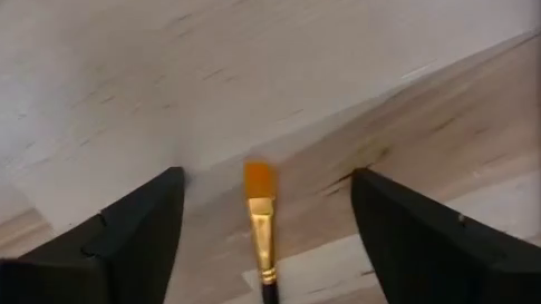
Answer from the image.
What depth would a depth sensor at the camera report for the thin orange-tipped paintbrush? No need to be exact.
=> 11 centimetres.
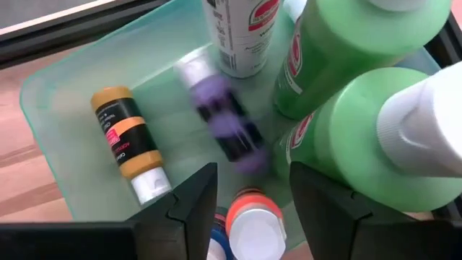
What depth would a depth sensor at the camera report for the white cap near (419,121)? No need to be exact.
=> 5 centimetres.
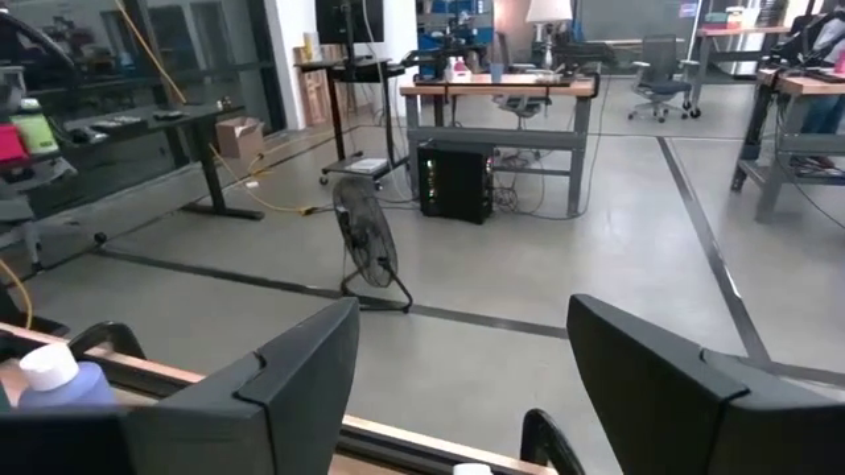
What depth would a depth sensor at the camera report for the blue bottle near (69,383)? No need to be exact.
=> 31 centimetres.
